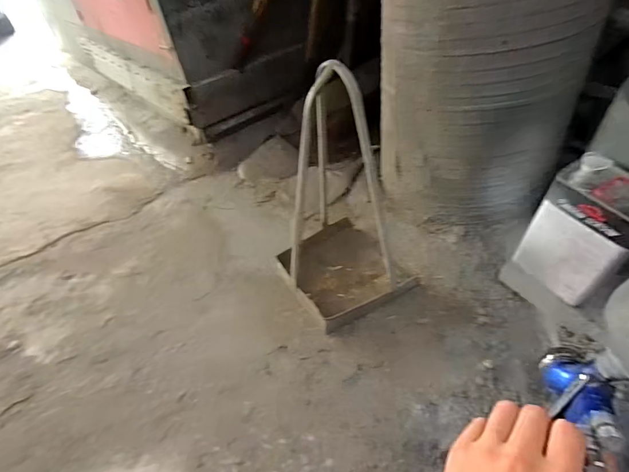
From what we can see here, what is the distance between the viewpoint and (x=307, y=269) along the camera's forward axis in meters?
1.041

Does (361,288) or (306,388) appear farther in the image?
(361,288)

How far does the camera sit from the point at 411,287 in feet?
2.941

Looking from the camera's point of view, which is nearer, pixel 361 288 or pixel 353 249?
pixel 361 288

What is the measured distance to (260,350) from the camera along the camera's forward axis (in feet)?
2.857

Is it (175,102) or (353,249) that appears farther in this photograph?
(175,102)

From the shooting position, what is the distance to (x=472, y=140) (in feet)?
2.750

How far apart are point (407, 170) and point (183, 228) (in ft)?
2.435

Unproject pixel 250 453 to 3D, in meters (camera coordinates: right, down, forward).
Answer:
(-0.121, 0.411, 0.710)

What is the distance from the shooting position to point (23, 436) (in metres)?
0.764

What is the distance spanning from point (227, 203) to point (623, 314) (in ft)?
3.923

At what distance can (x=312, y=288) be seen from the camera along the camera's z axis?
98.1 centimetres

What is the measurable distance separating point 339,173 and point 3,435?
3.527ft

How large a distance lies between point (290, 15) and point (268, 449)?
54.59 inches

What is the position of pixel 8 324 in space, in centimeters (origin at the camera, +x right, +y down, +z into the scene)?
(-78.9, 22.8, 97.1)

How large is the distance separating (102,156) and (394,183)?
128.7 centimetres

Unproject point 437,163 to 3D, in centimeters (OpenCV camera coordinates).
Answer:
(30.4, -17.9, 92.7)

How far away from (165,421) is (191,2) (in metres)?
1.201

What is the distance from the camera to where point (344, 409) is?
75.0 cm

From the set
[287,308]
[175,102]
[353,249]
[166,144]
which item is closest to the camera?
[287,308]

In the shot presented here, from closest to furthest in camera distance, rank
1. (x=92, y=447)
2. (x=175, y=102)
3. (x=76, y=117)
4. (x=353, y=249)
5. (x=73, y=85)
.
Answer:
(x=92, y=447) < (x=353, y=249) < (x=175, y=102) < (x=76, y=117) < (x=73, y=85)

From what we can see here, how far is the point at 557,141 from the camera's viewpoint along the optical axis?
902 mm

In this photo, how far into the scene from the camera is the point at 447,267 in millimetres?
959
